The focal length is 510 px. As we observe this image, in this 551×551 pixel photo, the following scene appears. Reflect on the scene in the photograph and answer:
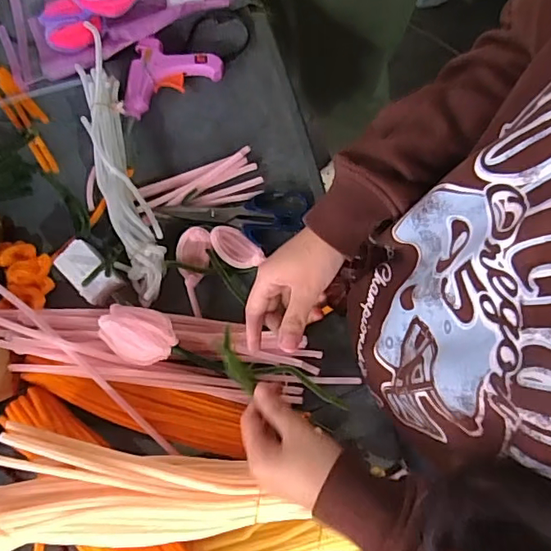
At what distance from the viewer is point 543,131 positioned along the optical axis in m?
0.240

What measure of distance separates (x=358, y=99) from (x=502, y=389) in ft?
2.695

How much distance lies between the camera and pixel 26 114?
2.033ft

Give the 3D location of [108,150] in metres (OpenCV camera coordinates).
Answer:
(-0.185, -0.139, 0.561)

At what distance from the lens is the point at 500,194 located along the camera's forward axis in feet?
0.930

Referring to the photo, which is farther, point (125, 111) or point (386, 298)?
point (125, 111)

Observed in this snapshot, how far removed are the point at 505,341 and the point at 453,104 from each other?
20.0 cm

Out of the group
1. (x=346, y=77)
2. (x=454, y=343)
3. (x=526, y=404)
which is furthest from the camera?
(x=346, y=77)

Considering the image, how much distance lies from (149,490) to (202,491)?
44 mm

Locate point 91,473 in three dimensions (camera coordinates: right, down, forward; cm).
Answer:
(-15.6, 16.8, 42.8)

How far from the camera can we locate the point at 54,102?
62.1 centimetres

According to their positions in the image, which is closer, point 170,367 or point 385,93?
point 170,367

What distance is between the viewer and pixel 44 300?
542mm

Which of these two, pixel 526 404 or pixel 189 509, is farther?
pixel 189 509

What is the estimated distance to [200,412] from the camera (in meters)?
0.508

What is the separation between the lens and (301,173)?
1.980 ft

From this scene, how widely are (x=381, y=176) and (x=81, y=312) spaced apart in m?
0.343

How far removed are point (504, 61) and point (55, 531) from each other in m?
0.510

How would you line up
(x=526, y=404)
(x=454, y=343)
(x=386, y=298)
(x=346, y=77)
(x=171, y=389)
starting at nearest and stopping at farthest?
1. (x=526, y=404)
2. (x=454, y=343)
3. (x=386, y=298)
4. (x=171, y=389)
5. (x=346, y=77)

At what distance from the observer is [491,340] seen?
0.914ft

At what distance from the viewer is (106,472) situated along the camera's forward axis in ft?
1.408

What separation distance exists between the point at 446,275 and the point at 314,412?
0.266 metres

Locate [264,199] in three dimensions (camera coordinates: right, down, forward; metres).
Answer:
(-0.013, -0.089, 0.594)
